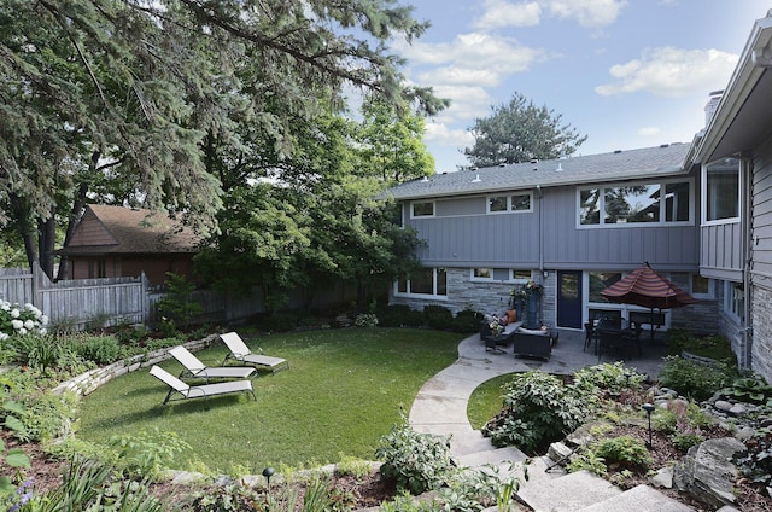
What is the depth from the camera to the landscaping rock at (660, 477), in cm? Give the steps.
Opposite edges: (650, 478), (673, 478)
Real size across the view ~ 18.2 cm
Size in the image = 673 - 650 = 23 px
Focal length ~ 390 px
Distance from the camera = focal length * real size / size in the image = 390 * 18.2 / 23 = 308.6 cm
